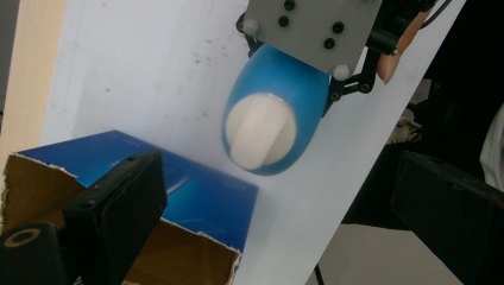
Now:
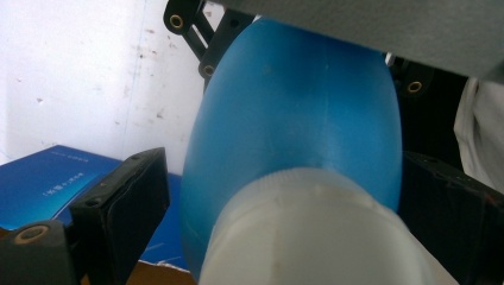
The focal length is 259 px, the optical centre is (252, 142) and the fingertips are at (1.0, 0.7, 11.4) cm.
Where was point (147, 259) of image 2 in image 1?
[189, 228]
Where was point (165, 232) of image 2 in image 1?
[204, 208]
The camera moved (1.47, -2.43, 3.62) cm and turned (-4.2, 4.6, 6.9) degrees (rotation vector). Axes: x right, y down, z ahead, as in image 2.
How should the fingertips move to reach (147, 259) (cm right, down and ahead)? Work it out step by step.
In image 1: (189, 228)
Lens distortion: small
With the camera's turn undone = (189, 228) rotated by (4.2, -4.6, -6.9) degrees = (178, 217)
Disparity in y = 217 - 259 = -42 px
Pixels from centre = 217 - 142 = 75 px
Depth = (focal length * move down - pixels from centre * move ahead) / disparity = (259 * (-2.43) - 75 * 3.62) / (-42) = (-629.37 - 271.5) / (-42) = -900.87 / (-42) = 21.4 cm
Right of the camera = (x - centre x) * depth / focal length = (147 - 252) * 21.4 / 259 = -8.7 cm
Down from the camera = (y - centre y) * depth / focal length = (259 - 142) * 21.4 / 259 = 9.7 cm
From the fingertips = (right, down, depth) - fingertips = (-8.7, 9.7, 21.4) - (1.0, 0.7, 11.4) = (-9.7, 9.0, 10.0) cm
If I closed now, would that point be between the fingertips? no
